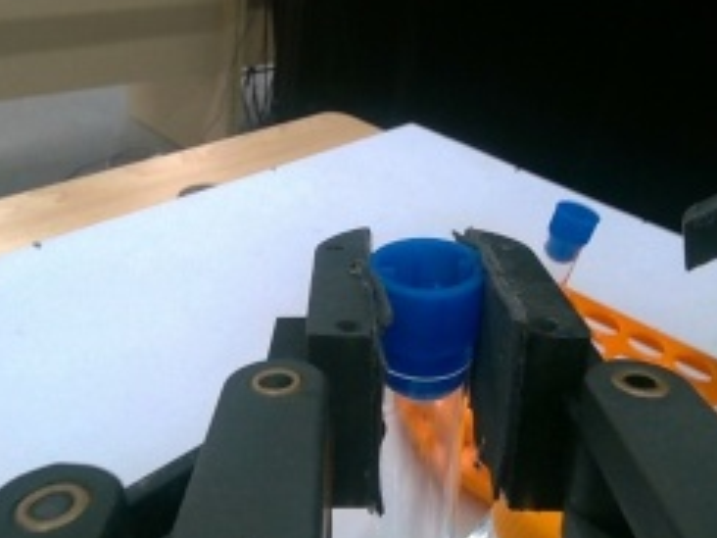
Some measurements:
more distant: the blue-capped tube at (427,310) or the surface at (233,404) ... The blue-capped tube at (427,310).
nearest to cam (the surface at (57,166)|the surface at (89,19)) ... The surface at (89,19).
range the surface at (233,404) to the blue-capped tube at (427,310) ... 3.6 cm.
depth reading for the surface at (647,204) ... 113.4 cm.
